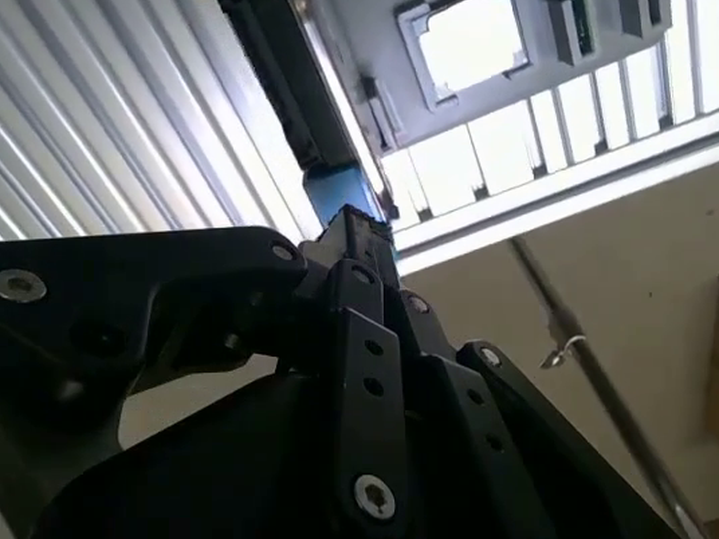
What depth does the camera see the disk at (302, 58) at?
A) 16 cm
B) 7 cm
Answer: A
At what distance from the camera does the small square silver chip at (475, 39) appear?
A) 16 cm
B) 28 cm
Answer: B
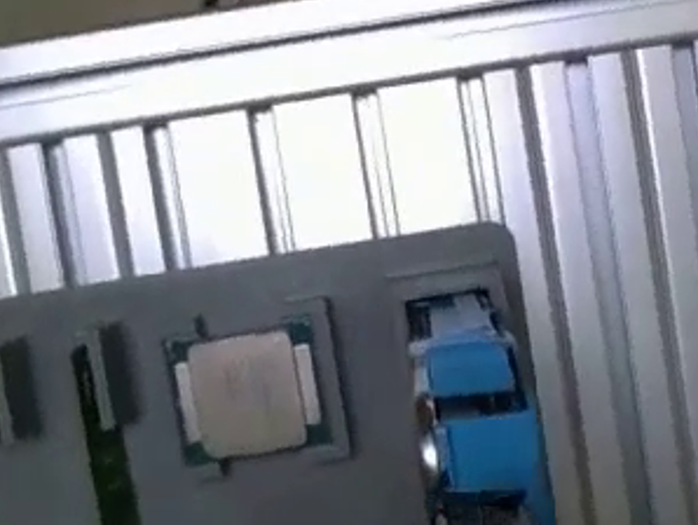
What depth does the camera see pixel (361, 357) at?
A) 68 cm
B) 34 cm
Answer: B
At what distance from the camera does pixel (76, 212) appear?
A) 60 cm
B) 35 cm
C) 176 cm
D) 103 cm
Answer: B
